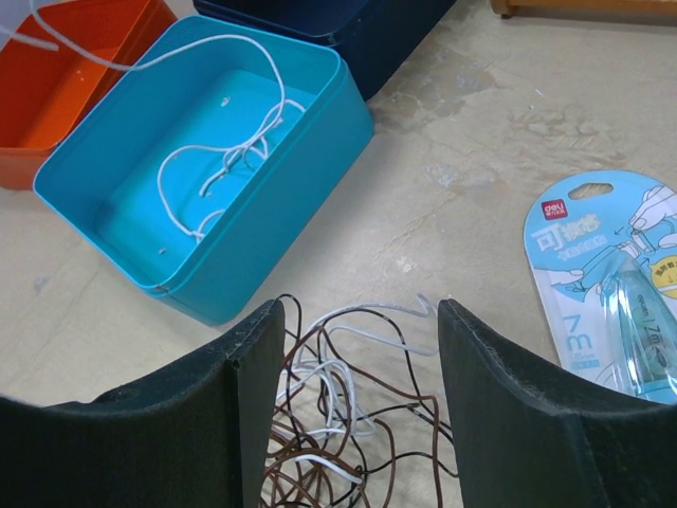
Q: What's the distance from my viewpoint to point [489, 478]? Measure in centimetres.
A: 8.6 centimetres.
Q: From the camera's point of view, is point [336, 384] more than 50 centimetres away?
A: no
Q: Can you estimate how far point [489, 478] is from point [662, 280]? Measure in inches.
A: roughly 7.0 inches
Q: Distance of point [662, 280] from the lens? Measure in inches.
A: 8.2 inches or so.
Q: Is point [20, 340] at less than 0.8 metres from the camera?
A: yes
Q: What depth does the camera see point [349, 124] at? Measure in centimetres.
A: Looks like 29.6 centimetres.
